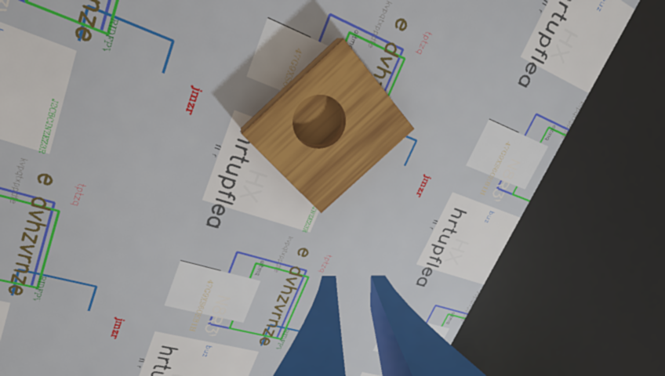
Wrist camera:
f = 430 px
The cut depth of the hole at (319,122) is 10 millimetres.
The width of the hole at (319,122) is 31 millimetres.
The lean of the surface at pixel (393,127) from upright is 90°.
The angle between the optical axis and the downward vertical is 23°.
